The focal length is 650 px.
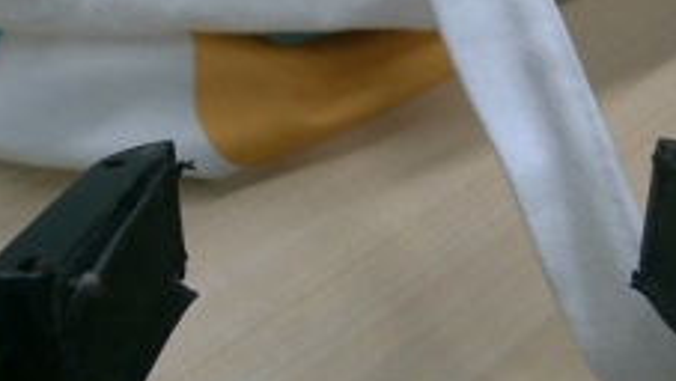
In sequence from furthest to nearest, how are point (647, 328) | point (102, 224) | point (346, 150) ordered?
point (346, 150), point (647, 328), point (102, 224)

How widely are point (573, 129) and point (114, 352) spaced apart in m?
0.09

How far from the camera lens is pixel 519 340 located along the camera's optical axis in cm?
17.0

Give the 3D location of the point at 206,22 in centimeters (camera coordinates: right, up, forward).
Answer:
(-3.2, 4.2, 15.9)

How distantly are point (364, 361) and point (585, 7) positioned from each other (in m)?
0.16

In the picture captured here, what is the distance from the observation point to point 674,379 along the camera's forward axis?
109 mm

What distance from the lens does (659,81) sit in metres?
0.22

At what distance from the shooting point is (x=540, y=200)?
5.03 inches

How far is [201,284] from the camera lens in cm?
17.3

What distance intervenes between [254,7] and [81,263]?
105mm

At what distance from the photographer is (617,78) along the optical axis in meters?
0.22

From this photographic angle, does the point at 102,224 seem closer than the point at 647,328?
Yes

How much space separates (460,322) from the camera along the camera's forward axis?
0.17 meters

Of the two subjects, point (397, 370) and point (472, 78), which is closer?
point (472, 78)

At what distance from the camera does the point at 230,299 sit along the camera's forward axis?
0.17 metres

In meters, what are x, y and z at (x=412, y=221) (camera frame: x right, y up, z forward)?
(0.021, -0.009, 0.186)

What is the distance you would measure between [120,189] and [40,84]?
10.6cm

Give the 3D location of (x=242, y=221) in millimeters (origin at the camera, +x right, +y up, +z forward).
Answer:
(-26, -8, 183)

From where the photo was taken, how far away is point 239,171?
19.1 centimetres

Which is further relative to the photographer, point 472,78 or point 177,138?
point 177,138

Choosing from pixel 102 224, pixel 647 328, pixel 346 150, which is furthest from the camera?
pixel 346 150

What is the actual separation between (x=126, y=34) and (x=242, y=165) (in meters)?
0.05

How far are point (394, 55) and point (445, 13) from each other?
0.08m
